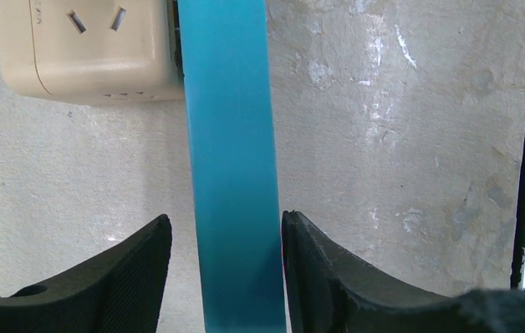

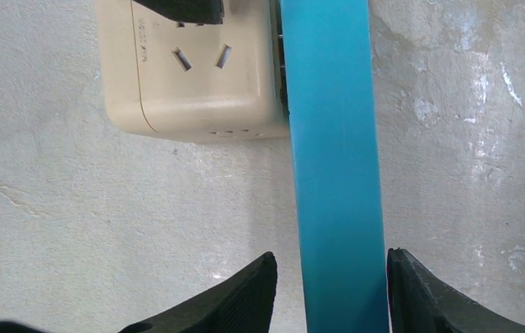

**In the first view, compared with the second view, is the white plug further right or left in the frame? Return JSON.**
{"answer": "left"}

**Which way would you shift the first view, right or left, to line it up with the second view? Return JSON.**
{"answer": "right"}

